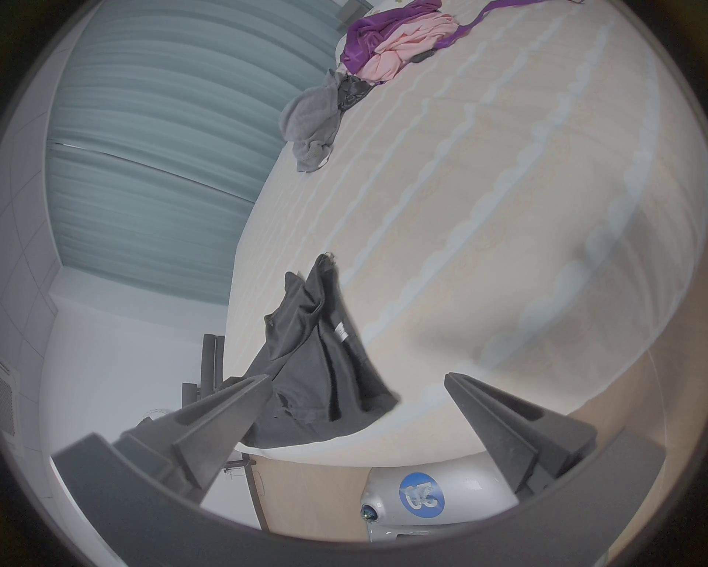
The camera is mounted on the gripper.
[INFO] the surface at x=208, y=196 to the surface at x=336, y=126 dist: 62.4 inches
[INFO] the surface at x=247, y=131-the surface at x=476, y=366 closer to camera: The surface at x=476, y=366
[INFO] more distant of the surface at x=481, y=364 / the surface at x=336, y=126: The surface at x=336, y=126
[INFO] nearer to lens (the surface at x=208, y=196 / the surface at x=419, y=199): The surface at x=419, y=199
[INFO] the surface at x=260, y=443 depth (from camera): 12.4 inches
